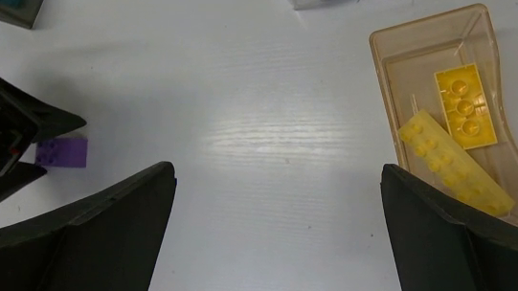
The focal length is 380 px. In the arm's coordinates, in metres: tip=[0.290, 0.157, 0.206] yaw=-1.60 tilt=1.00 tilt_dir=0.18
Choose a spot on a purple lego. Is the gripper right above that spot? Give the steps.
Purple lego: pixel (59, 152)
Spot straight below the gripper: (351, 165)
Error right in the picture ≈ -0.304 m
Error up in the picture ≈ 0.010 m
Picture right, in the arm's axes = (cos(yaw), sin(yaw)) = (cos(-1.60), sin(-1.60)) = (-0.029, -1.000)
Picture up, in the arm's axes = (-sin(yaw), cos(yaw)) = (1.000, -0.029)
Move = error right × picture right + error up × picture up = -0.304 × (-0.029, -1.000) + 0.010 × (1.000, -0.029) = (0.019, 0.304) m
New position = tip + move = (0.290, 0.157) + (0.019, 0.304) = (0.309, 0.461) m
Length of the move = √(0.019² + 0.304²) = 0.305 m
Lined up (within 0.02 m)? 0.305 ≥ 0.02, so no
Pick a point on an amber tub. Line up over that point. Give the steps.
Amber tub: pixel (398, 78)
Spot straight below the gripper: (351, 165)
Error right in the picture ≈ 0.042 m
Error up in the picture ≈ 0.074 m
Picture right, in the arm's axes = (cos(yaw), sin(yaw)) = (cos(-1.60), sin(-1.60)) = (-0.029, -1.000)
Picture up, in the arm's axes = (-sin(yaw), cos(yaw)) = (1.000, -0.029)
Move = error right × picture right + error up × picture up = 0.042 × (-0.029, -1.000) + 0.074 × (1.000, -0.029) = (0.073, -0.044) m
New position = tip + move = (0.290, 0.157) + (0.073, -0.044) = (0.363, 0.113) m
Length of the move = √(0.073² + (-0.044)²) = 0.085 m
Lined up before the move (within 0.02 m)? 0.085 ≥ 0.02, so no
